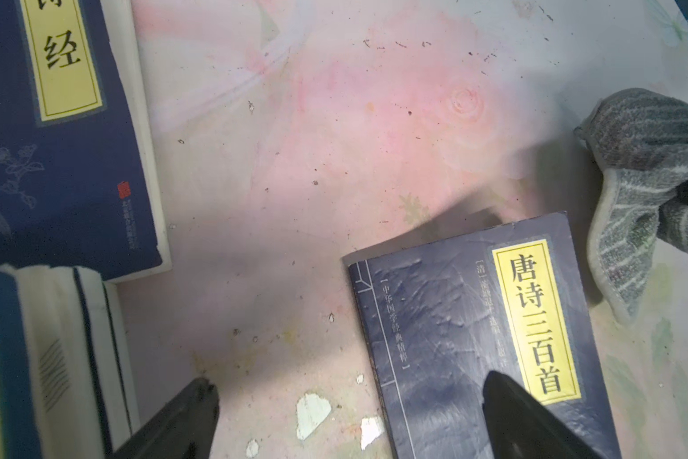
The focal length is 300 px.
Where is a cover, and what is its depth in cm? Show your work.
Position in the image: (449, 341)
Endpoints: (377, 383), (592, 334)
Size in the image = √((592 - 377)² + (383 - 334)²) = 221 px
True size ≈ 12.6 cm
Distance = focal length · true size / size in the image = 300 · 12.6 / 221 = 17.1 cm
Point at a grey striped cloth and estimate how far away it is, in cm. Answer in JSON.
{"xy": [653, 202], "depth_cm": 19.8}
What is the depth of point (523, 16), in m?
0.296
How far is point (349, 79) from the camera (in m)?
0.218
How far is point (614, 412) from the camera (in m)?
0.212
